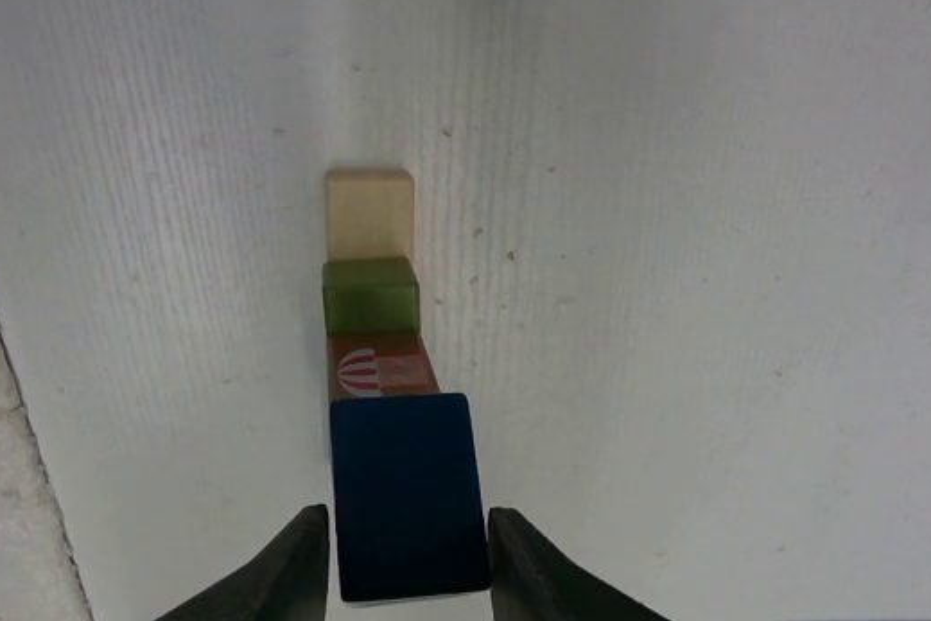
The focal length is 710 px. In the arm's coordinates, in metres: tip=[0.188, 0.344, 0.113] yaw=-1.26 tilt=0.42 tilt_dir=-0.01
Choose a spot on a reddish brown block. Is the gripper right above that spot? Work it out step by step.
Reddish brown block: pixel (377, 361)
Spot straight below the gripper: (416, 503)
Gap right in the image ≈ -0.003 m
Gap up in the image ≈ 0.007 m
Image right, in the arm's axes = (cos(yaw), sin(yaw)) = (cos(-1.26), sin(-1.26)) = (0.306, -0.952)
Image up, in the arm's axes = (-sin(yaw), cos(yaw)) = (0.952, 0.306)
Move = gap right · image right + gap up · image up = -0.003 · (0.306, -0.952) + 0.007 · (0.952, 0.306) = (0.006, 0.005) m
New position = tip + move = (0.188, 0.344) + (0.006, 0.005) = (0.194, 0.349) m
Distance to move = √(0.006² + 0.005²) = 0.008 m
Lined up (within 0.02 m)? 0.008 < 0.02, so yes
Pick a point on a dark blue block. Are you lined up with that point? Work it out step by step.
Dark blue block: pixel (406, 494)
Spot straight below the gripper: (416, 503)
Gap right in the image ≈ -0.002 m
Gap up in the image ≈ 0.007 m
Image right, in the arm's axes = (cos(yaw), sin(yaw)) = (cos(-1.26), sin(-1.26)) = (0.306, -0.952)
Image up, in the arm's axes = (-sin(yaw), cos(yaw)) = (0.952, 0.306)
Move = gap right · image right + gap up · image up = -0.002 · (0.306, -0.952) + 0.007 · (0.952, 0.306) = (0.006, 0.004) m
New position = tip + move = (0.188, 0.344) + (0.006, 0.004) = (0.194, 0.348) m
Distance to move = √(0.006² + 0.004²) = 0.007 m
Lined up (within 0.02 m)? 0.007 < 0.02, so yes
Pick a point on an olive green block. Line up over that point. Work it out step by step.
Olive green block: pixel (370, 295)
Spot straight below the gripper: (416, 503)
Gap right in the image ≈ -0.003 m
Gap up in the image ≈ 0.019 m
Image right, in the arm's axes = (cos(yaw), sin(yaw)) = (cos(-1.26), sin(-1.26)) = (0.306, -0.952)
Image up, in the arm's axes = (-sin(yaw), cos(yaw)) = (0.952, 0.306)
Move = gap right · image right + gap up · image up = -0.003 · (0.306, -0.952) + 0.019 · (0.952, 0.306) = (0.017, 0.009) m
New position = tip + move = (0.188, 0.344) + (0.017, 0.009) = (0.205, 0.353) m
Distance to move = √(0.017² + 0.009²) = 0.019 m
Lined up to begin with (within 0.02 m)? 0.019 < 0.02, so yes
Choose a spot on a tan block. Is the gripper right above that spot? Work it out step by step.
Tan block: pixel (370, 209)
Spot straight below the gripper: (416, 503)
Gap right in the image ≈ 0.000 m
Gap up in the image ≈ 0.039 m
Image right, in the arm's axes = (cos(yaw), sin(yaw)) = (cos(-1.26), sin(-1.26)) = (0.306, -0.952)
Image up, in the arm's axes = (-sin(yaw), cos(yaw)) = (0.952, 0.306)
Move = gap right · image right + gap up · image up = 0.000 · (0.306, -0.952) + 0.039 · (0.952, 0.306) = (0.037, 0.012) m
New position = tip + move = (0.188, 0.344) + (0.037, 0.012) = (0.225, 0.356) m
Distance to move = √(0.037² + 0.012²) = 0.039 m
Lined up (within 0.02 m)? 0.039 ≥ 0.02, so no
